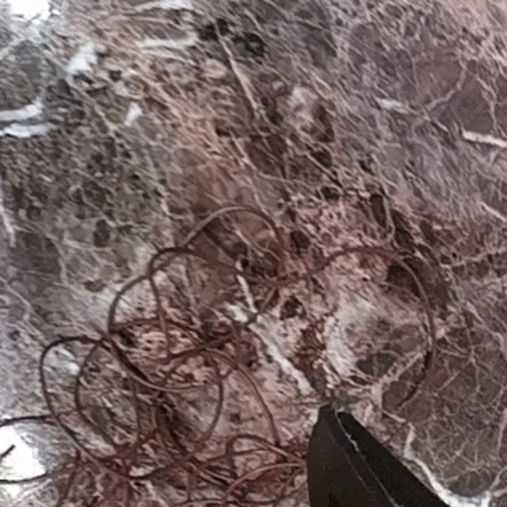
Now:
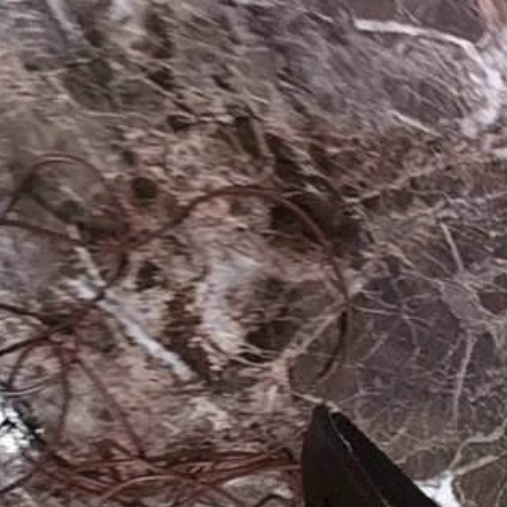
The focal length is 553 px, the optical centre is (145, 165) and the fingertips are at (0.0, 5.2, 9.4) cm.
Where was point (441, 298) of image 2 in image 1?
[500, 348]
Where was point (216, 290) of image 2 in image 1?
[340, 324]
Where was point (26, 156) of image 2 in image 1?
[209, 202]
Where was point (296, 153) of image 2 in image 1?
[411, 226]
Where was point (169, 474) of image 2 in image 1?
[277, 472]
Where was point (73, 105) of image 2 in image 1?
[252, 168]
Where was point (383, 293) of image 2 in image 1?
[459, 340]
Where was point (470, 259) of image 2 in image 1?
out of view
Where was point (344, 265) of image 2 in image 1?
[434, 315]
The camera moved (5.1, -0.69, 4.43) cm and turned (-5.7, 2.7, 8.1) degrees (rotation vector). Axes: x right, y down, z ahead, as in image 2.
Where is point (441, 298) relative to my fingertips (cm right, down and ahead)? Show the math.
Match in image 1: (500, 348)
Lens distortion: too large to triangulate
Estimated depth ≈ 15.6 cm
Right of the camera ≈ 9.5 cm
Down from the camera ≈ 4.3 cm
Offset = (right, down, depth) - fingertips = (9.5, 4.3, 15.6) - (0.0, 5.2, 9.4) = (9.5, -0.9, 6.2) cm
Would closing now pinch that exact spot? no
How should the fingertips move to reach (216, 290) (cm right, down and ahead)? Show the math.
Match in image 1: (340, 324)
Lens distortion: too large to triangulate
Estimated depth ≈ 16.2 cm
Right of the camera = (x - centre x) × depth / focal length = (216 - 145) × 16.2 / 553 = 2.1 cm
Down from the camera = (y - centre y) × depth / focal length = (290 - 165) × 16.2 / 553 = 3.7 cm
Offset = (right, down, depth) - fingertips = (2.1, 3.7, 16.2) - (0.0, 5.2, 9.4) = (2.1, -1.5, 6.8) cm
Would closing now pinch that exact spot? no
